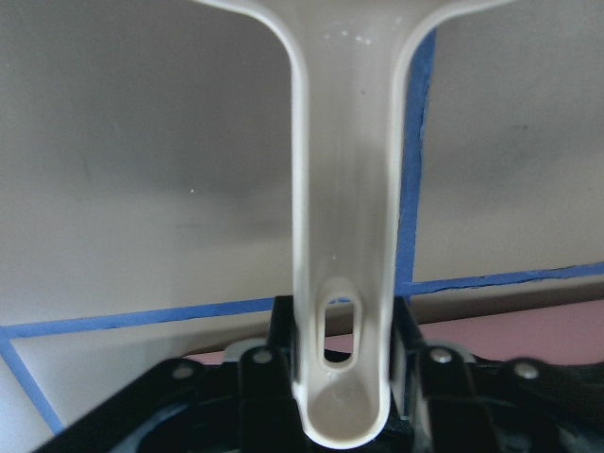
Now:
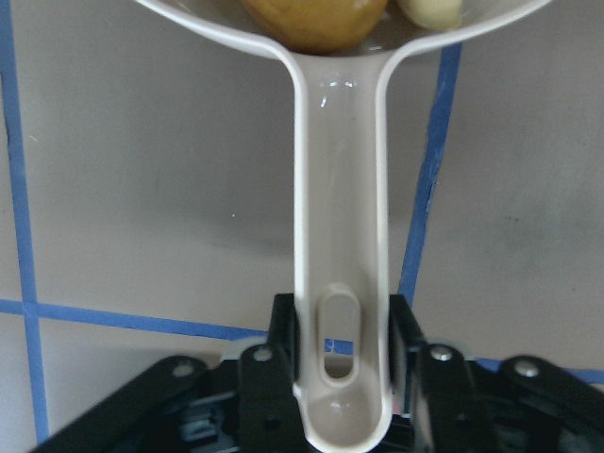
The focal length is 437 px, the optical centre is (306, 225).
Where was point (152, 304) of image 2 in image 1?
[129, 300]
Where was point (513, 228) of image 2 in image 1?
[522, 138]
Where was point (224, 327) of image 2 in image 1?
[215, 305]
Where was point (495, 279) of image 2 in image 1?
[504, 197]
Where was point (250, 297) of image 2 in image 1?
[236, 271]
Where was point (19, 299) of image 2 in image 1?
out of view
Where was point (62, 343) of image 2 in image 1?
[46, 357]
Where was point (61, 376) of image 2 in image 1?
[58, 384]
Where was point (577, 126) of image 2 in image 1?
out of view
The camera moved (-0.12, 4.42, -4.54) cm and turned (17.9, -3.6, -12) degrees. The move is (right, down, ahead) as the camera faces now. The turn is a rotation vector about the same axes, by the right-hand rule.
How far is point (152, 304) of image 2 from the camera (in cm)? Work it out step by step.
Same point in image 1: (129, 300)
Lens distortion: small
Corrected for the turn = (129, 300) rotated by (-17.9, 3.6, 12) degrees = (118, 408)
Disparity in y = 408 − 304 = 104 px
Pixels from centre = 408 − 225 = 183 px
Depth = (focal length × move down − pixels from centre × move ahead) / disparity = (437 × 4.42 − 183 × (-4.54)) / 104 = (1931.54 − (-830.82)) / 104 = 2762.36 / 104 = 26.6 cm
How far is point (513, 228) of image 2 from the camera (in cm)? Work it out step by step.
Same point in image 1: (522, 138)
Lens distortion: small
Corrected for the turn = (522, 138) rotated by (-17.9, 3.6, 12) degrees = (558, 326)
Disparity in y = 326 − 228 = 98 px
Pixels from centre = 326 − 225 = 101 px
Depth = (focal length × move down − pixels from centre × move ahead) / disparity = (437 × 4.42 − 101 × (-4.54)) / 98 = (1931.54 − (-458.54)) / 98 = 2390.08 / 98 = 24.4 cm
